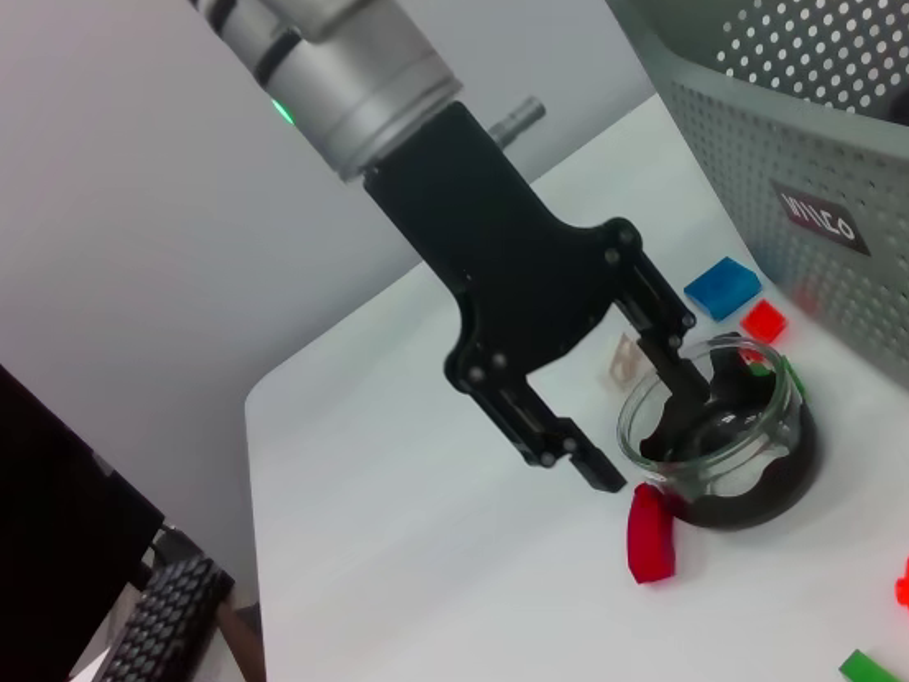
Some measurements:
Q1. Tapping the blue block at (729, 285) on its right edge sends it which way, away from the centre or toward the centre of the image?
A1. toward the centre

Q2. Which side of the photo, bottom or top, should a crop start from so that the small red block at (651, 552) disappears before the blue block at (729, 285)?
A2. bottom

Q3. In image coordinates where y increases downward, which object has the smaller y value: the blue block at (729, 285) or the small red block at (651, 552)?
A3. the blue block

